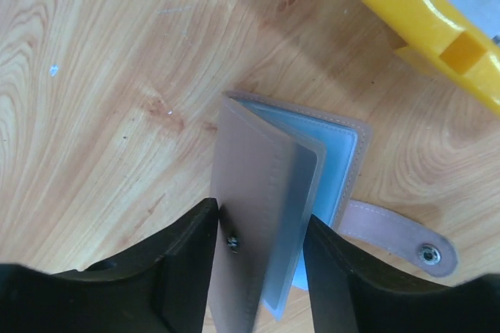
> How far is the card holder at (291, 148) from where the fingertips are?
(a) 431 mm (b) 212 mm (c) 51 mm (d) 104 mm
c
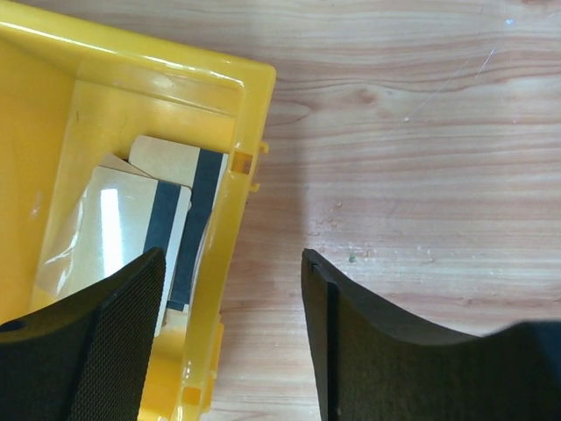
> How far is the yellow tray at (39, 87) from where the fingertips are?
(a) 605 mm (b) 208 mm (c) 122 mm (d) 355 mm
c
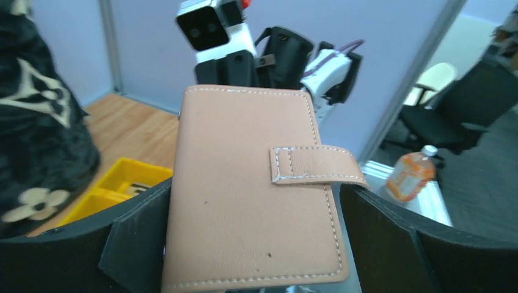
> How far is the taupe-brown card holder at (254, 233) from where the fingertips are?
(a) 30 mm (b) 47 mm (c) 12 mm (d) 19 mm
b
